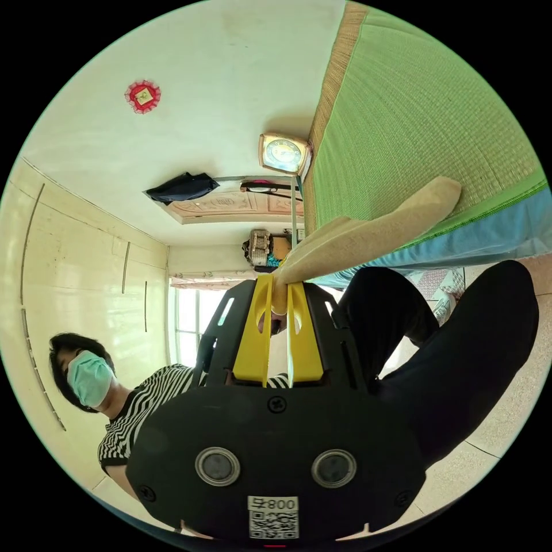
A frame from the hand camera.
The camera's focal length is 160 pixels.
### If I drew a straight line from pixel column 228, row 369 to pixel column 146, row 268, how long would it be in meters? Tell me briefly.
Around 3.59 m, point to point.

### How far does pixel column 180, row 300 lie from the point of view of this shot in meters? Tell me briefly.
Looks like 3.34 m.

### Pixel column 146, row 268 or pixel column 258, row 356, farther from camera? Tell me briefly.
That's pixel column 146, row 268.

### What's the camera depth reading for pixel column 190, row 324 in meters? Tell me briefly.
Depth: 3.31 m.

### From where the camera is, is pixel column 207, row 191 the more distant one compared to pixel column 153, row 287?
No

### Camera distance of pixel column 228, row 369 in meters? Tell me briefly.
Estimated at 0.06 m.

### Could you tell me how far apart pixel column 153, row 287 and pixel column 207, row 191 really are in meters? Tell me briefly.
I get 2.67 m.

